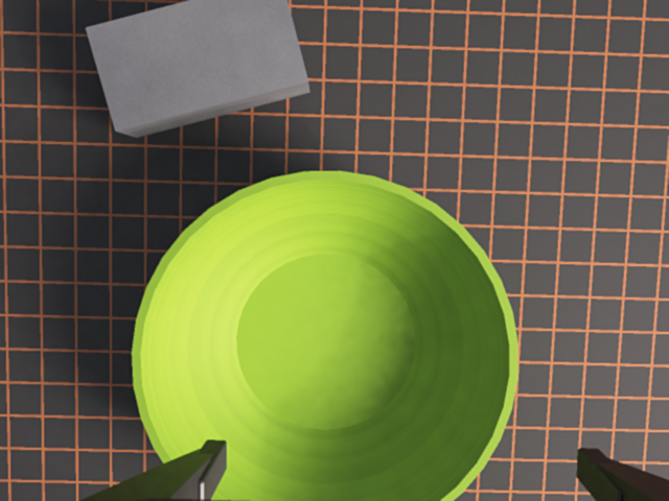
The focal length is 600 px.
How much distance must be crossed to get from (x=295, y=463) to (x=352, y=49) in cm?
16.3

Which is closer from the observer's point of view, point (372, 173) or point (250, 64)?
point (250, 64)

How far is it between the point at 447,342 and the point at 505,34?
0.399ft

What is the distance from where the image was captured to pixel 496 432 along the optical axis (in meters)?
0.209

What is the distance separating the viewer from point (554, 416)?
0.806ft

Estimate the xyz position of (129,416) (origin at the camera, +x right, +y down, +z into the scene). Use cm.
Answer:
(-8.4, 6.8, 24.3)

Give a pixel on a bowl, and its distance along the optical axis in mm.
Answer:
(328, 343), 238 mm

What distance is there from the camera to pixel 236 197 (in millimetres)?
200

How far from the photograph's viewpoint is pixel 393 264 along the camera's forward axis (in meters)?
0.231

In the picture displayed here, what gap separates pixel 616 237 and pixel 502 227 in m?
0.046

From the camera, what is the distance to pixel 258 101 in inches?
8.84

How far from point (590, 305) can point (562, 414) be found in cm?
4.7

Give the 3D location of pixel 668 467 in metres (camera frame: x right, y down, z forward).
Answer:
(0.139, 0.090, 0.248)

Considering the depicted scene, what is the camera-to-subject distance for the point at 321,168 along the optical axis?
235mm

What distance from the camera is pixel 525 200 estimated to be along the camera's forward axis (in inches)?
9.36

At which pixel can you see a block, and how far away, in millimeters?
(197, 62), 208 millimeters

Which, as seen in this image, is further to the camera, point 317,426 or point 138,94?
point 317,426

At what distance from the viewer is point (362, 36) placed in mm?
231
